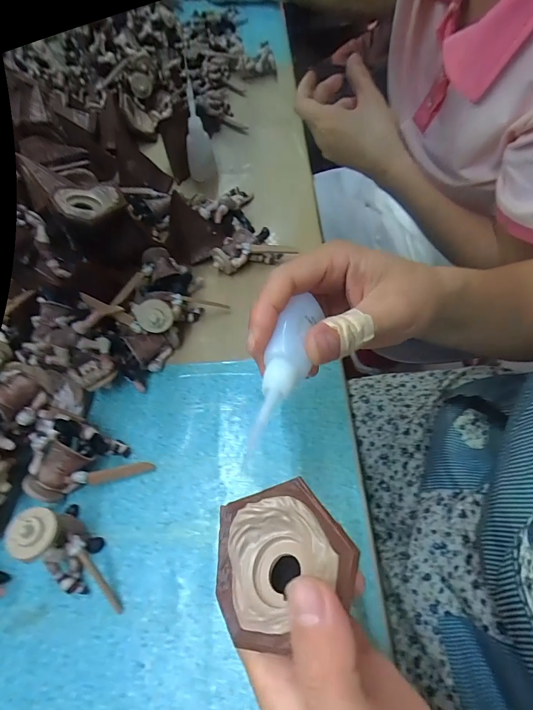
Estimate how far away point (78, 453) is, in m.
0.242
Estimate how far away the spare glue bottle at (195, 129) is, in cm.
41.4
